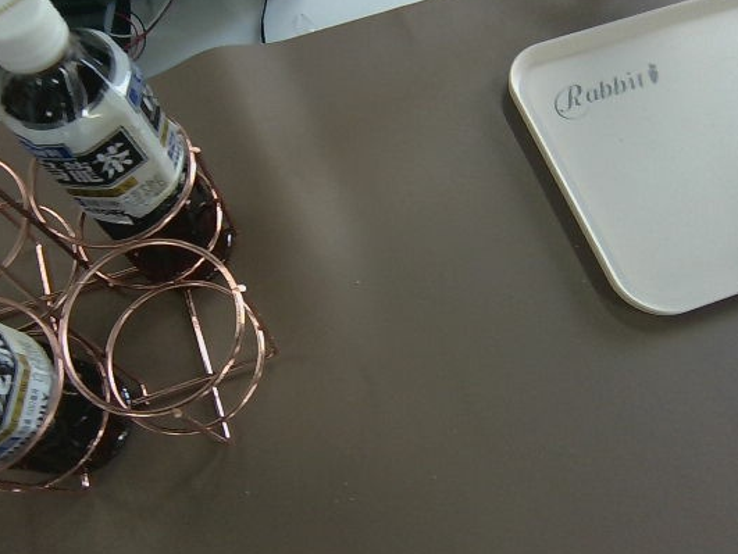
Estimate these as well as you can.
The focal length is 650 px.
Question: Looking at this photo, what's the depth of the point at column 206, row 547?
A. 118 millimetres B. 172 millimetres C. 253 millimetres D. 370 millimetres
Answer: D

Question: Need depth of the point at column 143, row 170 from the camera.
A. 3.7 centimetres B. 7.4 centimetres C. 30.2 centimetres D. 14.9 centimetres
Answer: C

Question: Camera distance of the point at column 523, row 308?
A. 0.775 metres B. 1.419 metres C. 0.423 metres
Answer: C

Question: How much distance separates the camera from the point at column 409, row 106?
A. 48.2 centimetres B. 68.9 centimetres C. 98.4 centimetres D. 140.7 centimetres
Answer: A

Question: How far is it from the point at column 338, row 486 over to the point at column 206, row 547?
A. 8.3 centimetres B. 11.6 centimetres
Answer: A

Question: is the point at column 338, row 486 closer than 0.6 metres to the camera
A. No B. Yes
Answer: B

